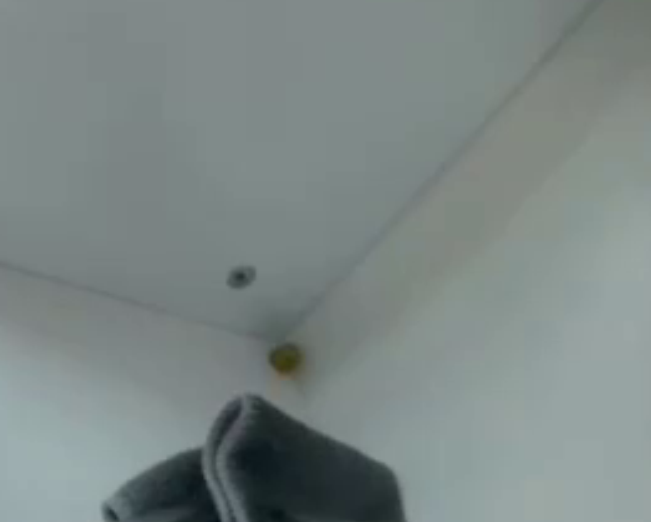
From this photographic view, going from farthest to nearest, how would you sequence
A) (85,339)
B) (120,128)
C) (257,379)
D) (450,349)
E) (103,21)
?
1. (257,379)
2. (450,349)
3. (85,339)
4. (120,128)
5. (103,21)

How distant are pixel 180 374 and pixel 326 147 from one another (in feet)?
0.395

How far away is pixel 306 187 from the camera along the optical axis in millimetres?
166

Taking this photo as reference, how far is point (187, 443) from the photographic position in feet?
0.441

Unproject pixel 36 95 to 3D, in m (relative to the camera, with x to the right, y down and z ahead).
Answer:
(-0.086, -0.056, 0.093)

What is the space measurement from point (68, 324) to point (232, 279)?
0.079 m

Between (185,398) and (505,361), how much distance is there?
13.8 centimetres

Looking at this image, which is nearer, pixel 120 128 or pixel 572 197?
pixel 120 128

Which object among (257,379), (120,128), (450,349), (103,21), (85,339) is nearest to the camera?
(103,21)

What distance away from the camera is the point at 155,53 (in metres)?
0.105

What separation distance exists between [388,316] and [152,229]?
4.68 inches

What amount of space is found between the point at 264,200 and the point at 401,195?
73 millimetres

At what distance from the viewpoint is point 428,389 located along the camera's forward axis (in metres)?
0.162

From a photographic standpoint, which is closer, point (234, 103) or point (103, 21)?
point (103, 21)

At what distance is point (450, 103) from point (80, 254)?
17.5 cm

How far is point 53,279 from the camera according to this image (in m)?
0.134

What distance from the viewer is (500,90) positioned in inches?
7.00

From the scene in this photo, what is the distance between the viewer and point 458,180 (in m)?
0.189

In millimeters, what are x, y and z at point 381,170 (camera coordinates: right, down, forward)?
(26, -42, 178)

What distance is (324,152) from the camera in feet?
0.520

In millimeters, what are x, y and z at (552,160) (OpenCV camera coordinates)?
(102, -47, 162)

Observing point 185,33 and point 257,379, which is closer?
point 185,33

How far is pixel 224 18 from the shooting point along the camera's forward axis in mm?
109
